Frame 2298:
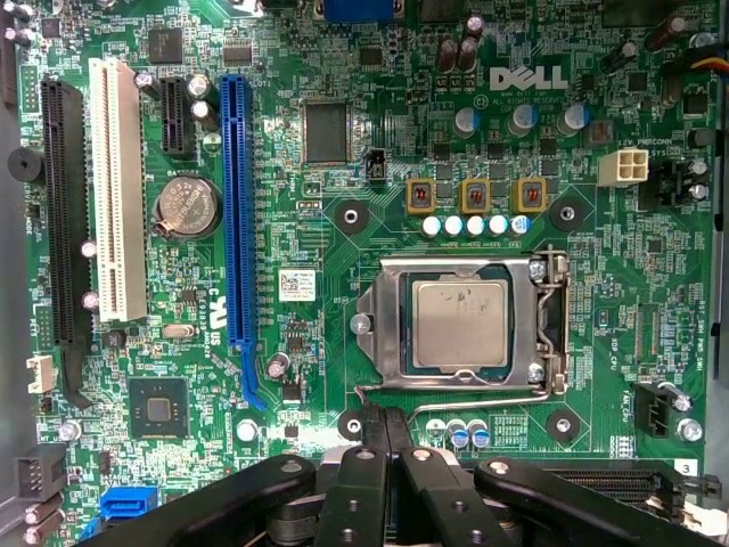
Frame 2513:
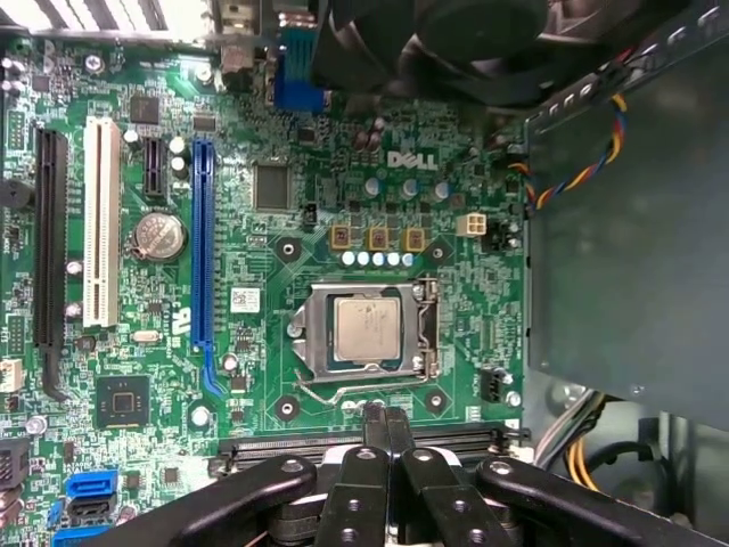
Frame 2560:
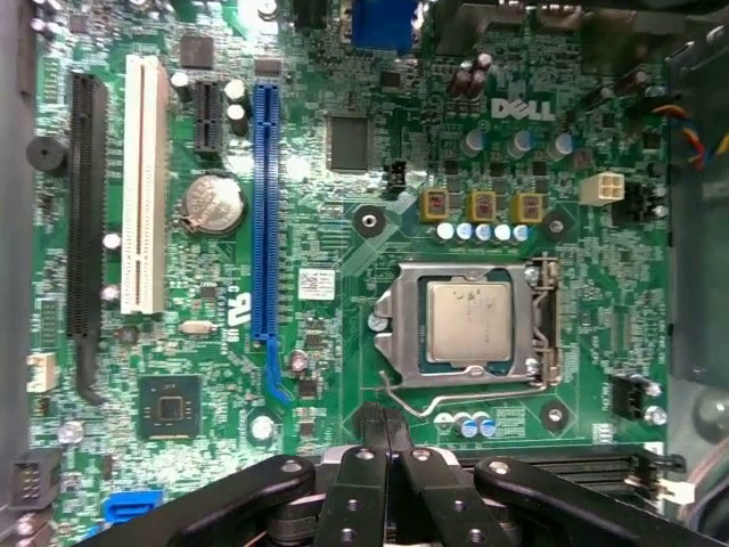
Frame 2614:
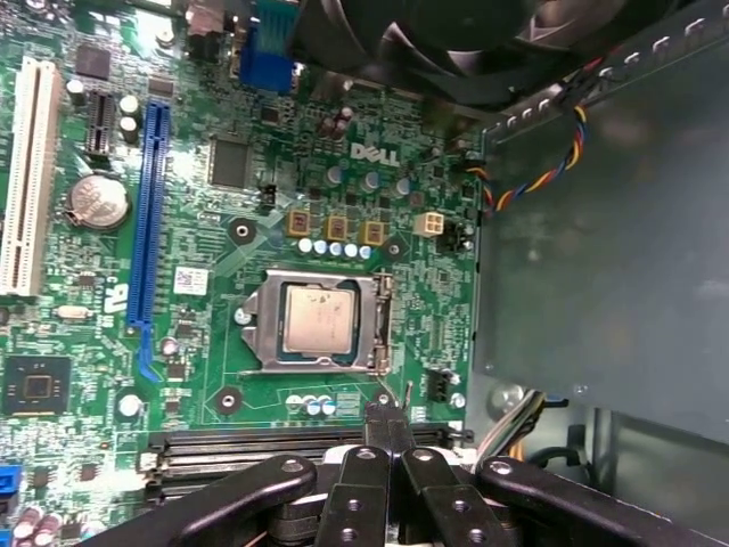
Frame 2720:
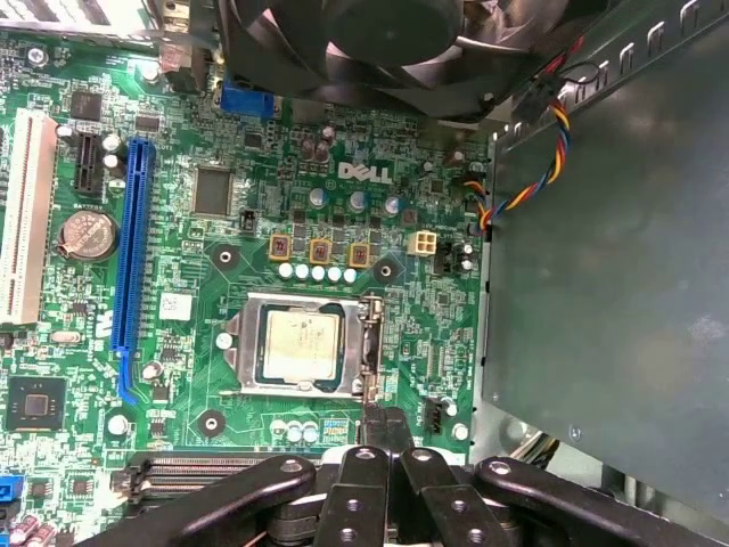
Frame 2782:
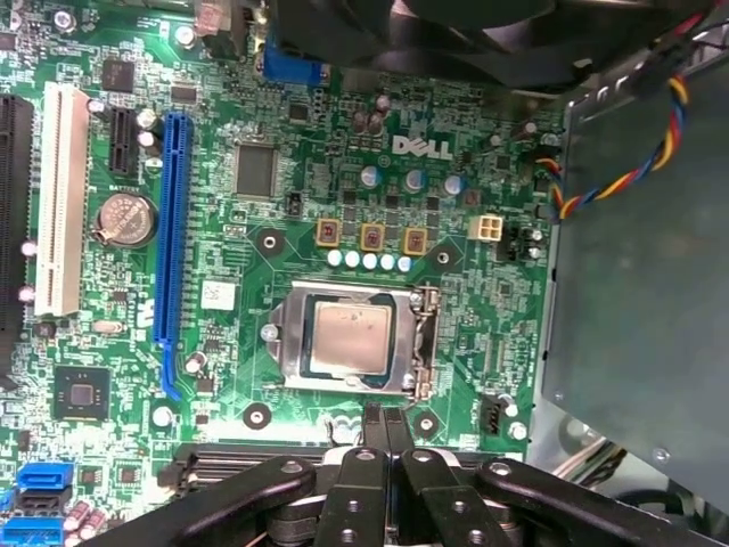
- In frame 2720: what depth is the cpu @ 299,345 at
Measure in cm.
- About 20.5 centimeters.
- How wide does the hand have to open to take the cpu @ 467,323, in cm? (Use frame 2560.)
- Somewhere near 3.3 centimeters.
